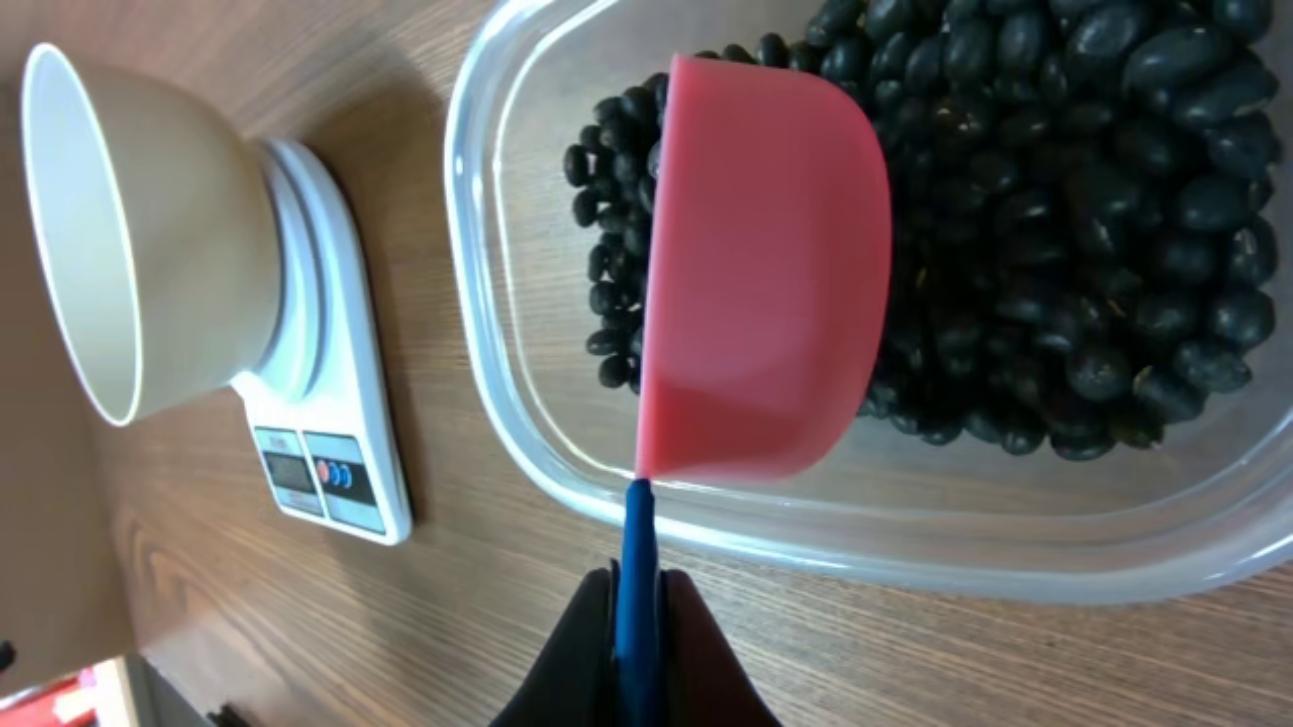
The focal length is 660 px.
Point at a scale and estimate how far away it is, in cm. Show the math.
Pixel: (312, 392)
Edge pixels: (263, 142), (335, 527)
Span in pixels = √((335 - 263)² + (527 - 142)²) = 392 px
Real span ≈ 21.0 cm
Distance from the camera = focal length · real span / span in pixels = 660 · 21.0 / 392 = 35.4 cm
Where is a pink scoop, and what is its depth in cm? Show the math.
Pixel: (774, 229)
Edge pixels: (652, 266), (885, 289)
Span in pixels = √((885 - 652)² + (289 - 266)²) = 234 px
Real span ≈ 3.4 cm
Distance from the camera = focal length · real span / span in pixels = 660 · 3.4 / 234 = 9.6 cm
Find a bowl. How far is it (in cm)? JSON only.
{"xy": [146, 184], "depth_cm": 24.7}
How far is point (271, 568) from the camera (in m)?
0.507
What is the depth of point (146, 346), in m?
0.258
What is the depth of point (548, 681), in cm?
6.2
